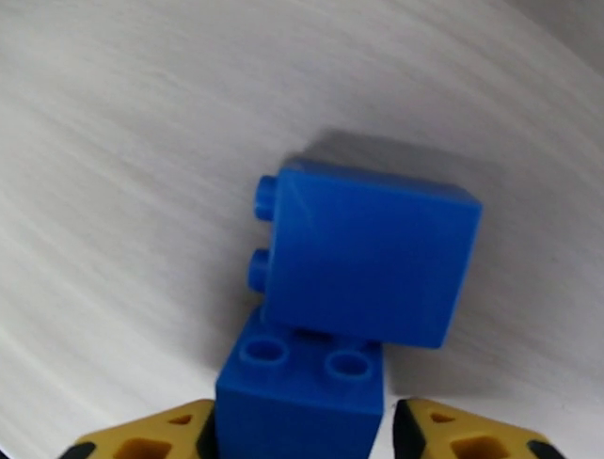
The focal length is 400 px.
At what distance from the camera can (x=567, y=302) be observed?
0.083 metres

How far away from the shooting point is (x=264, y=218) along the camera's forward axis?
0.076 m

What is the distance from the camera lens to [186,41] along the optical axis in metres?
0.079

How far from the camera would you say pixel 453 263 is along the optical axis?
0.069 metres

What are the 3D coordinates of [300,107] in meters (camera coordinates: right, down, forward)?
(0.000, -0.025, 0.080)

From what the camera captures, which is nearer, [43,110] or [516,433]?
[516,433]

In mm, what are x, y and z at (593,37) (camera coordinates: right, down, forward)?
(67, -44, 63)

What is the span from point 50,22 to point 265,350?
0.105 metres

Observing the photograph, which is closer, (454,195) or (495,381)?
(454,195)

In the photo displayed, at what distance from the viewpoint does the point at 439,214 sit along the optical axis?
0.220 feet

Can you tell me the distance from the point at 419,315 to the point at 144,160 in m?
0.071

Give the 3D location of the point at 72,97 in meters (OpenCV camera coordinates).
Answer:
(-0.062, -0.035, 0.087)

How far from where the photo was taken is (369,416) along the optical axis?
0.210 feet

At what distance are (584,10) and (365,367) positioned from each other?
0.094 meters

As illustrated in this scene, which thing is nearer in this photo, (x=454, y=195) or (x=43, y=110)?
(x=454, y=195)

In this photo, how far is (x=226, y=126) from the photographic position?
0.274ft

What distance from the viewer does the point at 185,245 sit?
9.4cm

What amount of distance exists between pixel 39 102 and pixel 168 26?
48mm

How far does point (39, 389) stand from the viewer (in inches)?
5.07

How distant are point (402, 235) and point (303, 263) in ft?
0.062

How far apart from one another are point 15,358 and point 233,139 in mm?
139
